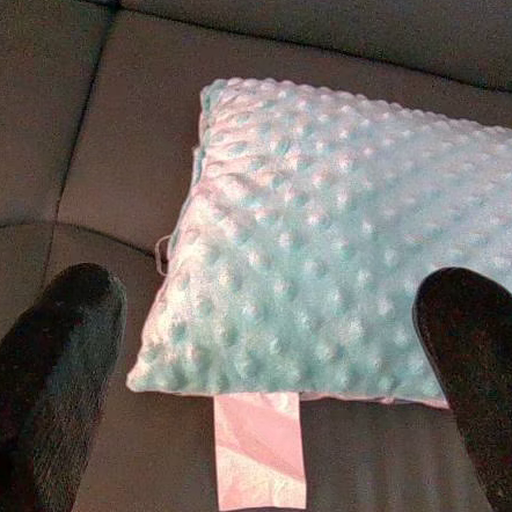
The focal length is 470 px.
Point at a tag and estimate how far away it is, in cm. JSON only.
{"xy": [261, 454], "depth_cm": 24.0}
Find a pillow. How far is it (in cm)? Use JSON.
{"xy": [366, 250], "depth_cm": 24.8}
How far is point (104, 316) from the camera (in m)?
0.086
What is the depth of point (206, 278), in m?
0.243
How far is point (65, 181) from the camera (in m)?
0.348
